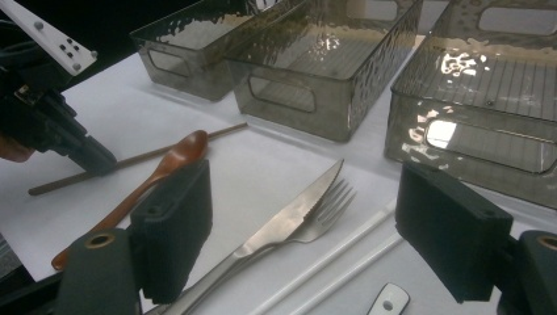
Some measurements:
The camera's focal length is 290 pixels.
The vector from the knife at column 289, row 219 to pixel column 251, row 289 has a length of 5.9 cm.
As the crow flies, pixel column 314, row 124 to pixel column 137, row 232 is 25.4 cm.
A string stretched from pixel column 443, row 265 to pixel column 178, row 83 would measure 41.2 cm.
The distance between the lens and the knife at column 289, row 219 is 23.2 cm.
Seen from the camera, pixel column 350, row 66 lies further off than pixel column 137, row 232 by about 34.6 cm.
